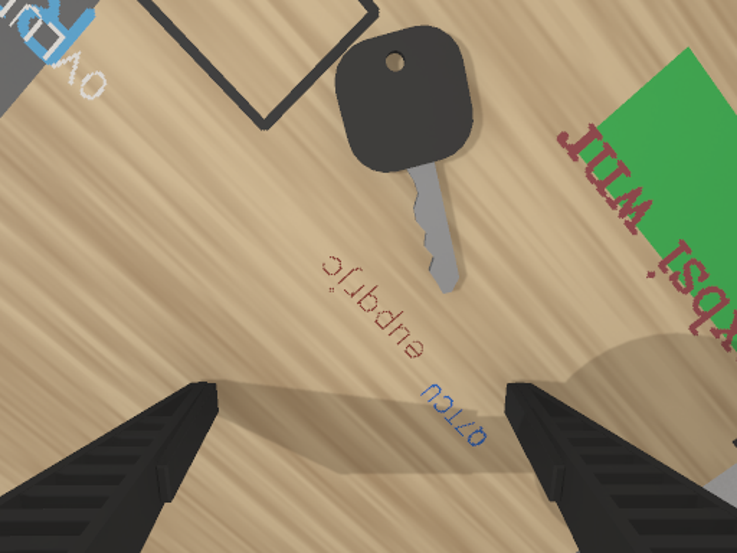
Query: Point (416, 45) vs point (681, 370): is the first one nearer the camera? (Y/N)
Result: Y
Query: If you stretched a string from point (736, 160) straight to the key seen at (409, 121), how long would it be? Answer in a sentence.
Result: The real-world distance between point (736, 160) and the key seen at (409, 121) is approximately 7.5 cm.
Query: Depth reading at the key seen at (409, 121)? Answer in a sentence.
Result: The camera is separated from the key seen at (409, 121) by 10.7 cm.
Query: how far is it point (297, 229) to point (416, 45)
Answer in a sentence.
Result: The direct distance between point (297, 229) and point (416, 45) works out to 4.7 cm.
